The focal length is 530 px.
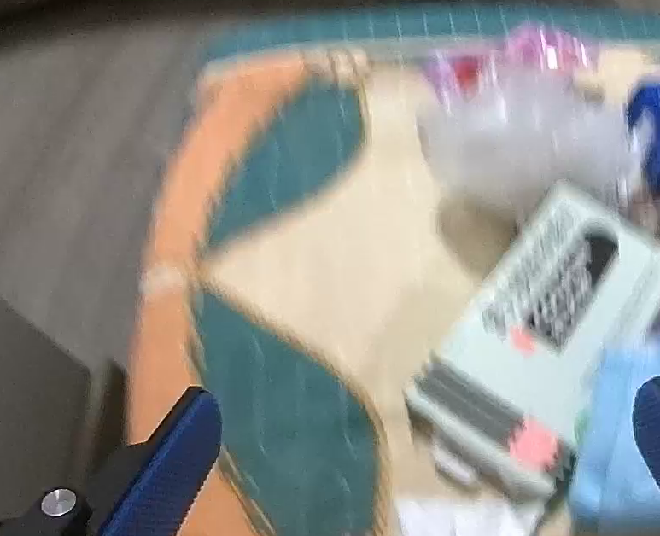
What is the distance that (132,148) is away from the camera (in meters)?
0.69

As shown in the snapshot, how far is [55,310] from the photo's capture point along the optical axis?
0.57 m

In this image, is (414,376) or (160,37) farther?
(160,37)

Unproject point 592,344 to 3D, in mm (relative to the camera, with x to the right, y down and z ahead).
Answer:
(111, 34, 203)

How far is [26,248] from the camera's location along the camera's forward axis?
2.050 feet

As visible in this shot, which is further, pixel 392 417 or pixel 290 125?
pixel 290 125

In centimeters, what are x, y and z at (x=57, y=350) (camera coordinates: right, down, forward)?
(-21.8, 6.5, 37.4)

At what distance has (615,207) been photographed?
0.26 metres

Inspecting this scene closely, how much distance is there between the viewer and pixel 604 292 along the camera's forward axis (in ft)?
0.69

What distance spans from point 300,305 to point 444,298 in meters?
0.07

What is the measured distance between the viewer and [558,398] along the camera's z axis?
7.73 inches

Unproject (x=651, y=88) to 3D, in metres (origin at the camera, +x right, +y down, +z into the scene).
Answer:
(0.183, -0.105, 0.251)

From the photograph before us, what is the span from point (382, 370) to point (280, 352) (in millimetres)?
49

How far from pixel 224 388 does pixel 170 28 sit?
0.80 metres

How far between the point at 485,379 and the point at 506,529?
0.06 meters

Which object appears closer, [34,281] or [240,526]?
[240,526]

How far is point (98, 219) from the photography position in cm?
62.8

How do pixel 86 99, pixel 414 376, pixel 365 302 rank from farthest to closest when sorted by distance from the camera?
pixel 86 99
pixel 365 302
pixel 414 376

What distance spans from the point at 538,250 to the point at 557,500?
113 millimetres

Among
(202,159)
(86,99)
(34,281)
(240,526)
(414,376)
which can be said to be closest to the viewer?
(240,526)

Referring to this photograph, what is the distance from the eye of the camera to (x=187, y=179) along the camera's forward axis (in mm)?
309

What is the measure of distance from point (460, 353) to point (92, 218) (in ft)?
1.85

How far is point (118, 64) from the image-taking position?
0.81 m
